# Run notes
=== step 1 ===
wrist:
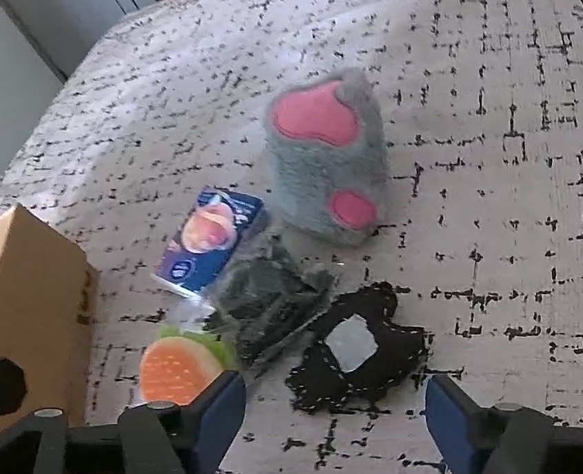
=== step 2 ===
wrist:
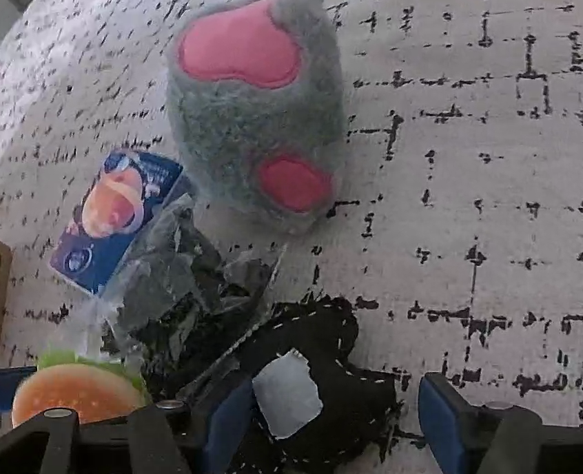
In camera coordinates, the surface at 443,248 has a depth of 0.177 meters.
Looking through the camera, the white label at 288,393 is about 0.152 meters away.
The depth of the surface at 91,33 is 0.441 meters.
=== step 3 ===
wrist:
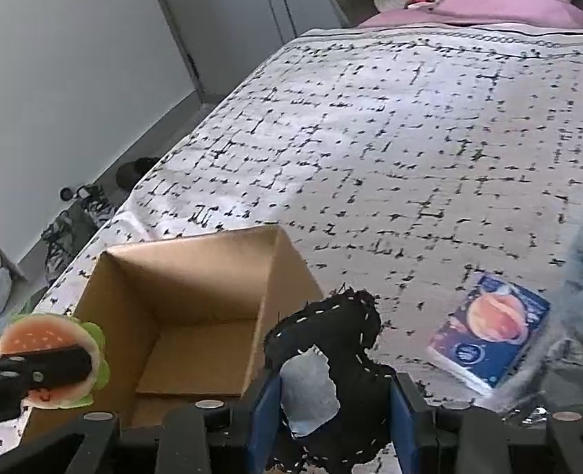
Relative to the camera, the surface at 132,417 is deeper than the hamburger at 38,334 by 0.133 meters.
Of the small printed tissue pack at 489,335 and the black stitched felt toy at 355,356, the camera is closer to the black stitched felt toy.
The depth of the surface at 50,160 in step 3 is 1.418 meters.
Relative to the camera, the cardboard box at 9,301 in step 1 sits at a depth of 0.296 meters.
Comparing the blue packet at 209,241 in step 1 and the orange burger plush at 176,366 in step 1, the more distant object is the blue packet.
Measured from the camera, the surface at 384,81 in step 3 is 0.614 meters away.
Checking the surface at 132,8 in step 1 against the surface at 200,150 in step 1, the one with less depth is the surface at 200,150 in step 1.
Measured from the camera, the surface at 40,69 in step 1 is 1.634 meters away.
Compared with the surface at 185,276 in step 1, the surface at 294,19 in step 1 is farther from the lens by 0.193 meters.
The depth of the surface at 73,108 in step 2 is 0.369 meters.
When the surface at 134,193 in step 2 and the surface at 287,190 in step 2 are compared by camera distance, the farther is the surface at 134,193 in step 2.
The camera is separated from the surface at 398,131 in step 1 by 0.327 meters.
